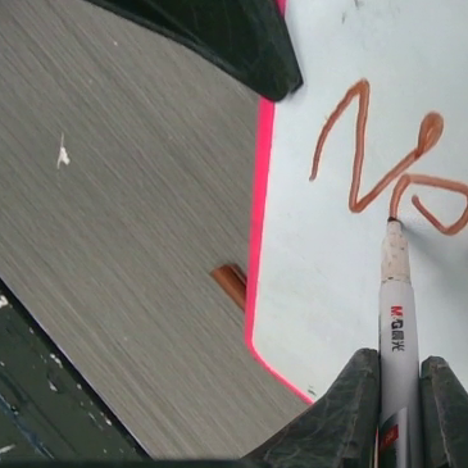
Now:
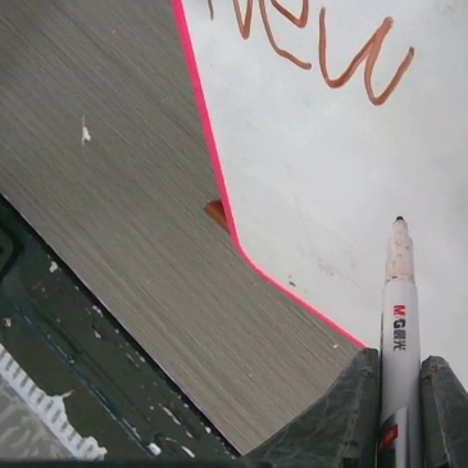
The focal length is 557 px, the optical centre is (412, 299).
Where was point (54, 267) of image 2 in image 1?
[3, 302]
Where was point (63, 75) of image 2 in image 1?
[40, 79]
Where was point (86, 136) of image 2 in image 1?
[63, 158]
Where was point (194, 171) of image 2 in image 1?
[200, 224]
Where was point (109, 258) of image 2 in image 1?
[78, 303]
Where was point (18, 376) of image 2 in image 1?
out of view
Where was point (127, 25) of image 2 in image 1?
[134, 38]
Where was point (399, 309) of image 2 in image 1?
moved
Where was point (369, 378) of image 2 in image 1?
on the gripper
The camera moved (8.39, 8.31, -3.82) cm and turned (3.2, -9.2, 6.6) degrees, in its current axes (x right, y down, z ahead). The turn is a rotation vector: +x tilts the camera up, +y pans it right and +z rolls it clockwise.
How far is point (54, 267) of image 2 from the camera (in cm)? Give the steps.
In image 1: (3, 302)
Lens distortion: too large to triangulate
Depth ≈ 47.3 cm
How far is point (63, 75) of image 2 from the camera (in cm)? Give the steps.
In image 1: (40, 79)
Lens distortion: too large to triangulate
Depth ≈ 44.3 cm
